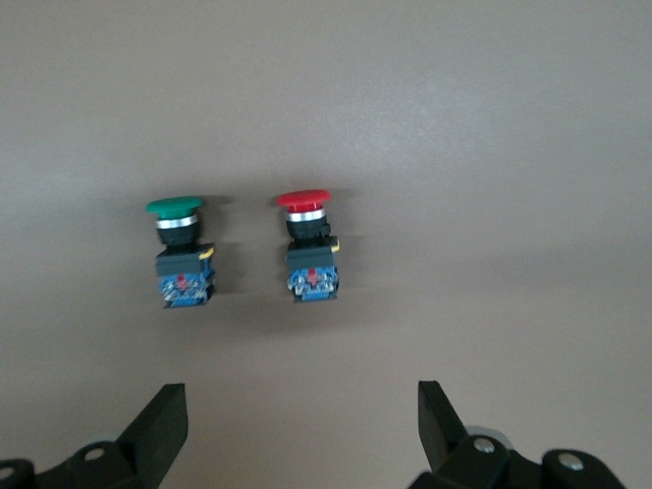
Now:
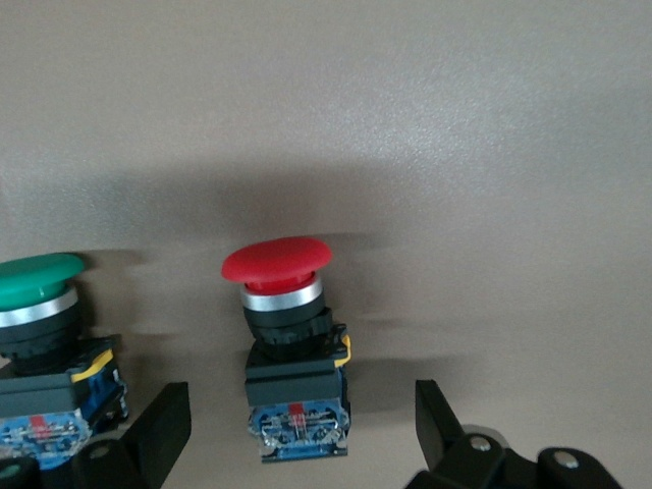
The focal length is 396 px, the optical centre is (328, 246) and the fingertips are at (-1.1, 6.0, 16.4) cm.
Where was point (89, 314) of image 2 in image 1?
[200, 230]
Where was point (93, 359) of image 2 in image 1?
[206, 249]
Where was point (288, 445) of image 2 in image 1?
[307, 293]
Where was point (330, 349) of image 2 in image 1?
[329, 243]
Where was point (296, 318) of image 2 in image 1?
[313, 225]
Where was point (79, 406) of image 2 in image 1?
[202, 271]
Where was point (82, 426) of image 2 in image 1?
[203, 281]
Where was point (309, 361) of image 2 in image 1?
[318, 247]
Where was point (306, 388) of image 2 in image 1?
[316, 261]
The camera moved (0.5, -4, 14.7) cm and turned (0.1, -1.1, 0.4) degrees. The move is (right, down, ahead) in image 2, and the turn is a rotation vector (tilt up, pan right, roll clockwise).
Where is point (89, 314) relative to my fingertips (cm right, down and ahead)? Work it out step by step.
Same point in image 1: (200, 230)
Lens distortion: small
With the camera's turn undone = (200, 230) rotated by (-0.1, 1.1, -0.4) degrees = (208, 232)
Disparity in x = 208 - 89 = 119 px
Pixels from centre = 208 - 328 = -120 px
Depth = (focal length * move right - pixels from centre * move ahead) / disparity = (396 * 0.5 - (-120) * 14.7) / 119 = (198 - (-1764)) / 119 = 1962 / 119 = 16.5 cm
Right of the camera ~ -10.1 cm
Down from the camera ~ 2.9 cm
Offset = (right, down, depth) - fingertips = (-10.1, 2.9, 16.5) - (-1.1, 6.0, 16.4) = (-9.0, -3.1, 0.1) cm
If I closed now, would that point be between the fingertips? no
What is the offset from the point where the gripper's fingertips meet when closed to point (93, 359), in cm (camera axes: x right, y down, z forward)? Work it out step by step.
Same point in image 1: (206, 249)
Lens distortion: small
With the camera's turn undone = (206, 249) rotated by (-0.1, 1.1, -0.4) degrees = (214, 250)
Disparity in x = 214 - 93 = 121 px
Pixels from centre = 214 - 328 = -114 px
Depth = (focal length * move right - pixels from centre * move ahead) / disparity = (396 * 0.5 - (-114) * 14.7) / 121 = (198 - (-1675.8)) / 121 = 1873.8 / 121 = 15.5 cm
Right of the camera = (x - centre x) * depth / focal length = (93 - 328) * 15.5 / 396 = -9.2 cm
Down from the camera = (y - centre y) * depth / focal length = (359 - 246) * 15.5 / 396 = 4.4 cm
Offset = (right, down, depth) - fingertips = (-9.2, 4.4, 15.5) - (-1.1, 6.0, 16.4) = (-8.1, -1.6, -0.9) cm
If I closed now, would that point be between the fingertips? no
